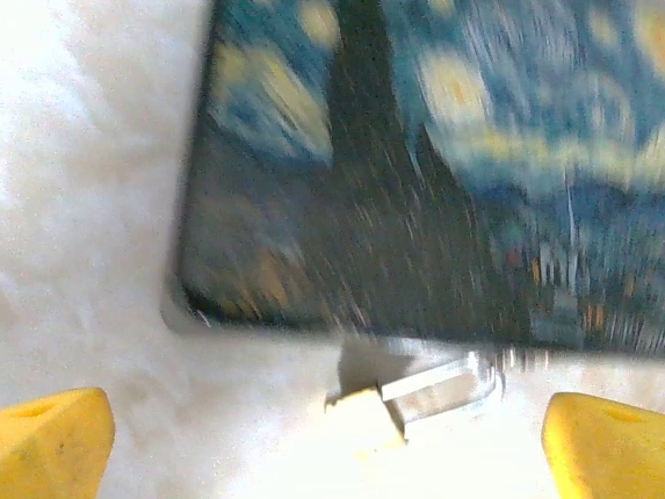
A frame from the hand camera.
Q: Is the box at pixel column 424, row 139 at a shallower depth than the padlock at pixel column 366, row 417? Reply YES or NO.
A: YES
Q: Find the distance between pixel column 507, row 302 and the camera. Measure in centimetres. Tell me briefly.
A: Pixel column 507, row 302 lies at roughly 15.2 cm from the camera.
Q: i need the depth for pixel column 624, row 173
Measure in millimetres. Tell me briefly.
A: Measured from the camera, pixel column 624, row 173 is 190 mm away.
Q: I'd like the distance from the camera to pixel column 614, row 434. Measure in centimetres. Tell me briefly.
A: From the viewpoint of this photo, pixel column 614, row 434 is 7.4 cm away.
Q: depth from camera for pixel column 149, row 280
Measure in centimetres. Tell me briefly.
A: The distance between the lens and pixel column 149, row 280 is 18.9 cm.
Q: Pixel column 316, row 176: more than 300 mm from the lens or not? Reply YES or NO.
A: NO
